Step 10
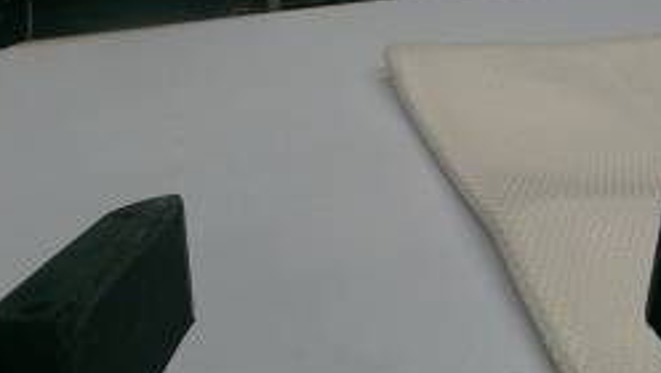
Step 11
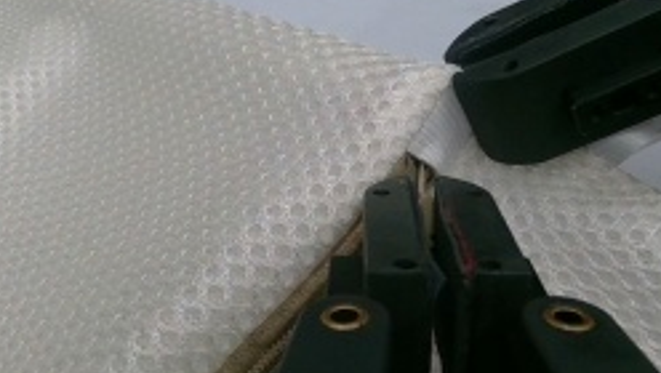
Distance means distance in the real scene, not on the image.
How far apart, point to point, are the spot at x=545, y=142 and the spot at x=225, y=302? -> From the spot at x=545, y=142 to the spot at x=225, y=302 it is 72 mm.
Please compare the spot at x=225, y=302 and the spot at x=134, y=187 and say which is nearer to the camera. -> Looking at the spot at x=225, y=302 and the spot at x=134, y=187, what sits nearer the lens is the spot at x=225, y=302.
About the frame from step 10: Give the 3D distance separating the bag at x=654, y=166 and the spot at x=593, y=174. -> From the bag at x=654, y=166 to the spot at x=593, y=174 it is 34 mm.
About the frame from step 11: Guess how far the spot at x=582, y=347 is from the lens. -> The camera sees the spot at x=582, y=347 at a depth of 63 mm.
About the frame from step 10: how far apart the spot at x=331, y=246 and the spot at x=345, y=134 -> From the spot at x=331, y=246 to the spot at x=345, y=134 it is 88 mm.
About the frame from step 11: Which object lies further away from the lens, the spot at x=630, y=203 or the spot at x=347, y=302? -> Comparing the spot at x=347, y=302 and the spot at x=630, y=203, the more distant object is the spot at x=630, y=203.
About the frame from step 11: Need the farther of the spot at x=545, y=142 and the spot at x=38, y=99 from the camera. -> Between the spot at x=545, y=142 and the spot at x=38, y=99, the object deeper in the scene is the spot at x=38, y=99.
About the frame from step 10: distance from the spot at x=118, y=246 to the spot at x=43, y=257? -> The distance of the spot at x=118, y=246 from the spot at x=43, y=257 is about 201 mm.
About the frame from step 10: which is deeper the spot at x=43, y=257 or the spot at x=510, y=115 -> Measured from the camera, the farther of the spot at x=43, y=257 and the spot at x=510, y=115 is the spot at x=510, y=115.
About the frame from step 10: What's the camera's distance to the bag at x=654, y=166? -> From where the picture was taken, the bag at x=654, y=166 is about 288 mm away.
